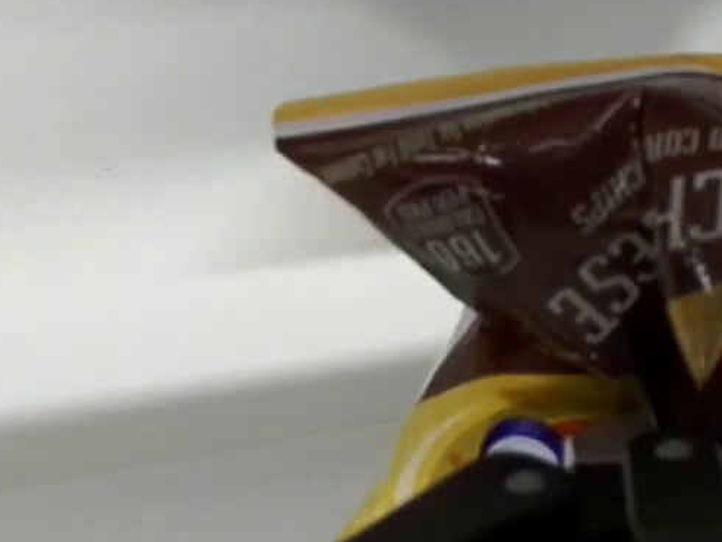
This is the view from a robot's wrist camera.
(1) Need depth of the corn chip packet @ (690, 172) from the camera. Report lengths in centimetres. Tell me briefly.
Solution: About 13.8 centimeters from the camera.
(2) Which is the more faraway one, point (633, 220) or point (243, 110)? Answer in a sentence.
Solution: I'd go with point (243, 110).
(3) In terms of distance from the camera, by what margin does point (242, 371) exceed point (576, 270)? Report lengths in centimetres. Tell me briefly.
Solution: About 24.4 centimeters further away.
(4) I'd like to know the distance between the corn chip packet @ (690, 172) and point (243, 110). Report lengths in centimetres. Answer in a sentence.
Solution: My estimate is 13.3 centimeters.
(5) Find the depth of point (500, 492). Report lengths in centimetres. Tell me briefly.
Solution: Approximately 11.5 centimeters.
